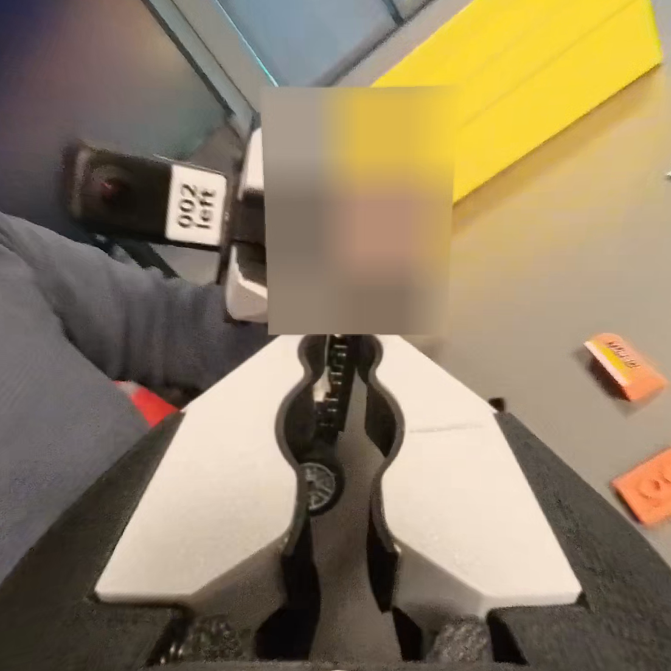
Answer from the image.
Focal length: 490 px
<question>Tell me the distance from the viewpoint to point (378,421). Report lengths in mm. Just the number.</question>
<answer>104</answer>
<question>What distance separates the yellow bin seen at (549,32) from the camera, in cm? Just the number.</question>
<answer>35.9</answer>
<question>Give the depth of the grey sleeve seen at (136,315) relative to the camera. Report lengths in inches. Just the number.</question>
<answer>16.8</answer>
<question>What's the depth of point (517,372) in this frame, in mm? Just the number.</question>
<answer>223</answer>
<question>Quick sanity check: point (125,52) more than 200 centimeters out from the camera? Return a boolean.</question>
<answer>false</answer>
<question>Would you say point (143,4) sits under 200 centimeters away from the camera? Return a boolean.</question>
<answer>true</answer>
